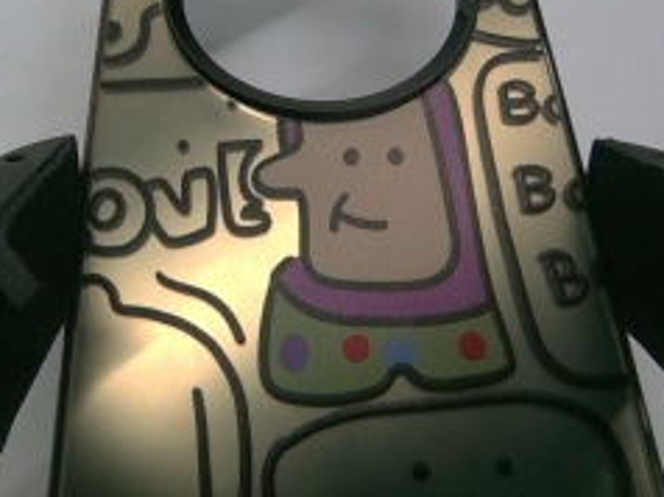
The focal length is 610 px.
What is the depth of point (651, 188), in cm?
8.1
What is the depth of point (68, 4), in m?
0.143
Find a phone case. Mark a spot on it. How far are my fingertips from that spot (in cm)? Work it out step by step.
Where the fingertips would meet: pixel (321, 173), depth: about 11.2 cm
Phone case: pixel (347, 336), depth: about 7.9 cm
Ahead = object depth - fingertip depth = 7.9 - 11.2 = -3.3 cm
Right of the fingertips: about 0.1 cm
Down from the fingertips: about 2.1 cm
Straight-line distance = sqrt(ahead^2 + right^2 + down^2) = sqrt((-3.3)^2 + 0.1^2 + 2.1^2) = 3.9 cm
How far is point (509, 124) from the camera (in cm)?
9.2
